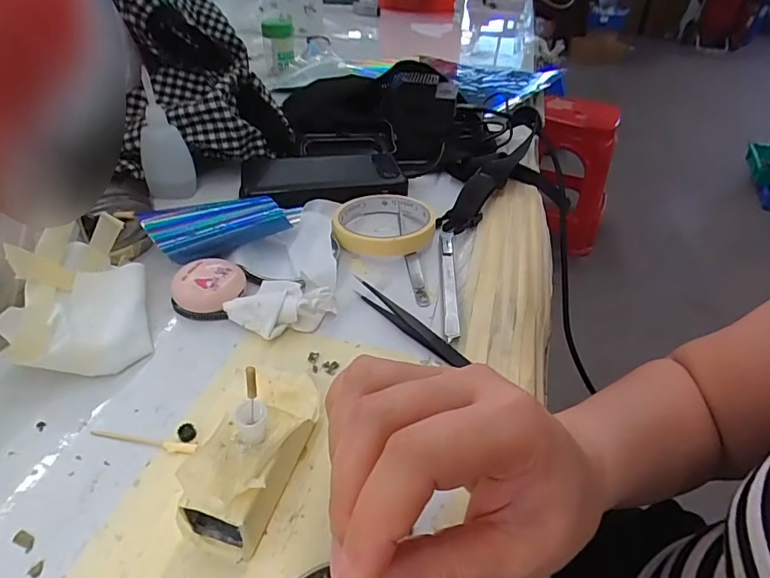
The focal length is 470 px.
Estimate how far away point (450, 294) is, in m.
0.363
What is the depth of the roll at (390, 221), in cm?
41.2
